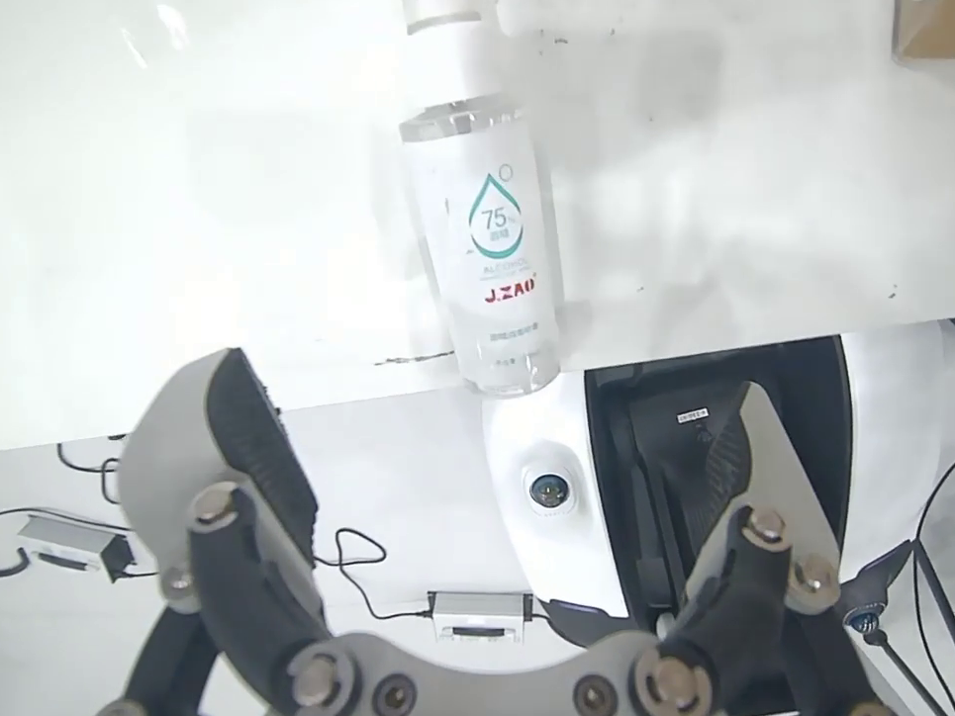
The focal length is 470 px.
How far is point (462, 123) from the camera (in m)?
0.127
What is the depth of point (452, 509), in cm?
110.9
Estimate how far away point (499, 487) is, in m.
0.629
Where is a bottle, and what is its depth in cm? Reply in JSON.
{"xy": [466, 147], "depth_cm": 12.8}
